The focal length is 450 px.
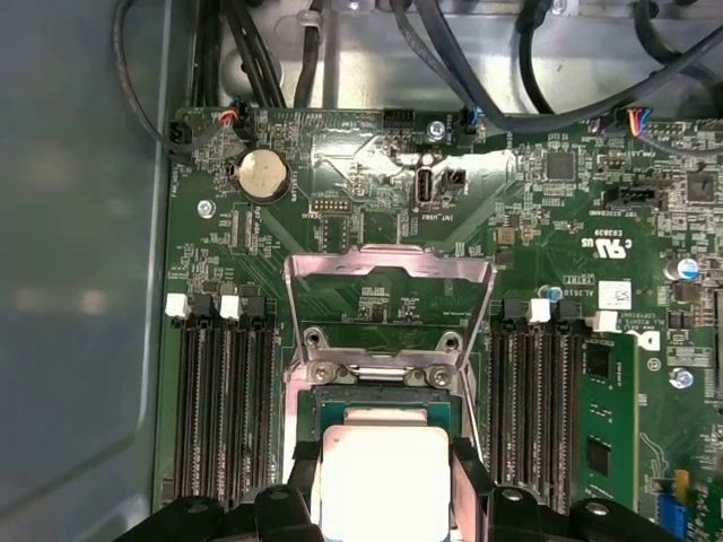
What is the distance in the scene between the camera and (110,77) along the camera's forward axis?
0.479 ft

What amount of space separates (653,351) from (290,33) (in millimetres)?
211

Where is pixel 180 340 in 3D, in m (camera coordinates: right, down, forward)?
(-0.072, 0.026, 0.180)

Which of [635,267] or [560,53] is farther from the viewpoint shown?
[560,53]

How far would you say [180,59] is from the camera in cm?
19.5

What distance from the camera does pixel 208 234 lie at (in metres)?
0.185

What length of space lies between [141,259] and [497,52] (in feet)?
0.581

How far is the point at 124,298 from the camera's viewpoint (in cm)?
16.0

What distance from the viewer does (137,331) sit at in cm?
16.9

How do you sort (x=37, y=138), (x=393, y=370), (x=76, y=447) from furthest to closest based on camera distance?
(x=393, y=370), (x=76, y=447), (x=37, y=138)

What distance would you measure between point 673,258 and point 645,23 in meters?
0.094

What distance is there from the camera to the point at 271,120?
0.188m

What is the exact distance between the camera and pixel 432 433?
14.8cm

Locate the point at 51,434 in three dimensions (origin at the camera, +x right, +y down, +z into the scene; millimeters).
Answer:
(-86, 44, 124)

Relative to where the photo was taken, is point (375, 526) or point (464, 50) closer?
point (375, 526)

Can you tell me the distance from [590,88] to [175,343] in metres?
0.211

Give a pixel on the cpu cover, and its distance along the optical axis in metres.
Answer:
(390,263), 0.181 metres

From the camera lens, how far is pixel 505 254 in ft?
0.599
